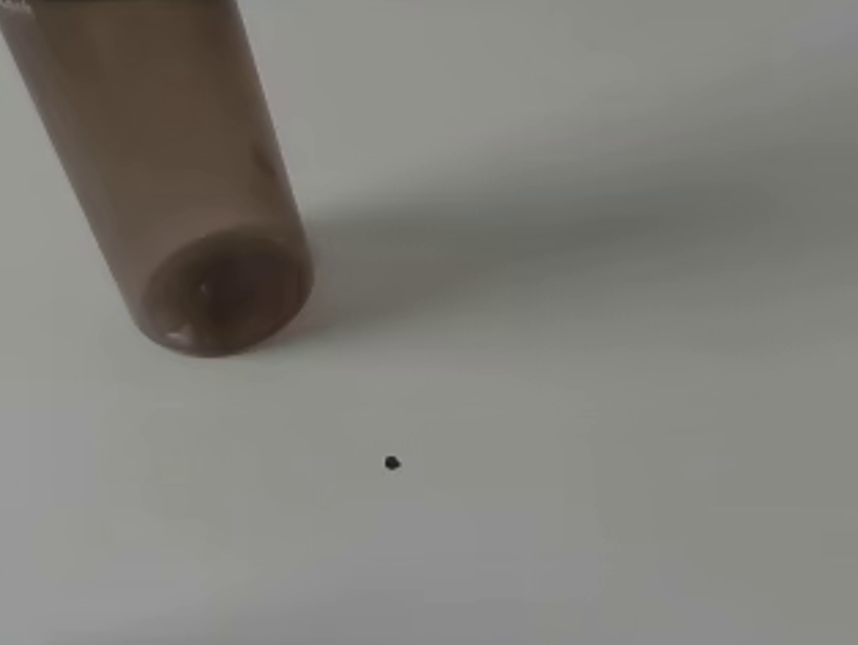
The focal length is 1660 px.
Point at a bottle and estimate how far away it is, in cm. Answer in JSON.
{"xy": [157, 50], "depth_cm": 44.3}
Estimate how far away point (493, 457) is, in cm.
47.3
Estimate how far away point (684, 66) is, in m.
0.59
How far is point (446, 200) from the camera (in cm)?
55.7
